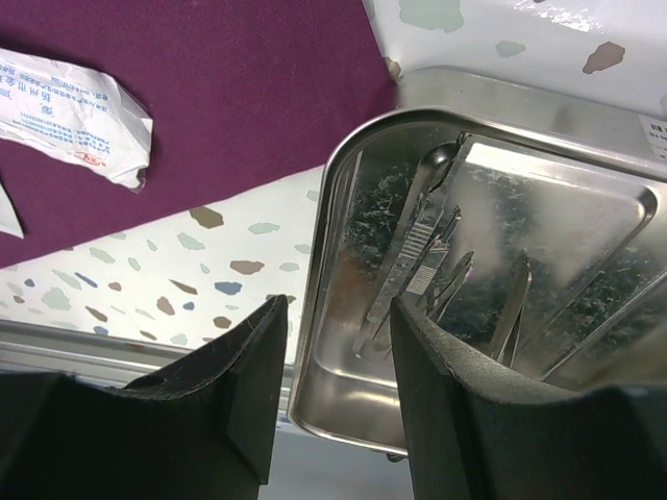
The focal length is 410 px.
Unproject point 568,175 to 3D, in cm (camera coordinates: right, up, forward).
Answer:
(8.5, 3.0, 15.2)

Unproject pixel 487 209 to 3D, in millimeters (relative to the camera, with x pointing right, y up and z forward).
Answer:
(60, 19, 169)

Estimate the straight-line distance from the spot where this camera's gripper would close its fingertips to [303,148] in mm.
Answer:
63

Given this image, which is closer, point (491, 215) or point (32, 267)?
point (491, 215)

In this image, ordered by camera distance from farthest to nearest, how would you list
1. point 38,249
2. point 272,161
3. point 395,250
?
point 38,249 > point 395,250 > point 272,161

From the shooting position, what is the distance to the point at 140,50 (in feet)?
0.473

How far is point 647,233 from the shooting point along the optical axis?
16.5 centimetres

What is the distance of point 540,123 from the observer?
0.335 ft

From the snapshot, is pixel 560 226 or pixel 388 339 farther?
pixel 388 339

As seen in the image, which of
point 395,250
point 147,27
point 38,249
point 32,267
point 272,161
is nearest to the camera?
point 147,27

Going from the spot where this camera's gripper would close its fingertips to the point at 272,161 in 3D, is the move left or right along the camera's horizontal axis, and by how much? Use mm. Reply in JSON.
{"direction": "left", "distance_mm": 27}

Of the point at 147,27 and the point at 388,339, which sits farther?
the point at 388,339

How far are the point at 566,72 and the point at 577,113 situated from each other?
0.020 meters

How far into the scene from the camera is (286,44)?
0.441 ft

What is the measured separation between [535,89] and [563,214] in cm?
5.7

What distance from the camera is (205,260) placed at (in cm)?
23.1

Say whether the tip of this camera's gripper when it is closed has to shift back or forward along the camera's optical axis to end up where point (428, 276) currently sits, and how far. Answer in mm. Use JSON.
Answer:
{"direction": "forward", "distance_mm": 50}

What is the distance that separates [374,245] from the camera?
19.7 cm

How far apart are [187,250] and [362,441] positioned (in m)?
0.175

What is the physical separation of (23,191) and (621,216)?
27.8cm

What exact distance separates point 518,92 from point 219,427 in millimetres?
123

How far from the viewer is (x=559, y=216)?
0.166 m

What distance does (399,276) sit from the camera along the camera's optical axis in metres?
0.204

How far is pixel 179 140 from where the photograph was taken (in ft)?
0.555

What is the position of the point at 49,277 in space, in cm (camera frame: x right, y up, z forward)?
(-19.8, -1.4, 27.4)

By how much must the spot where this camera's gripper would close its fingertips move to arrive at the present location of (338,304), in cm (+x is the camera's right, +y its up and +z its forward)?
(-0.1, -1.0, 8.7)

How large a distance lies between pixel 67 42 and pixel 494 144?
0.158 metres
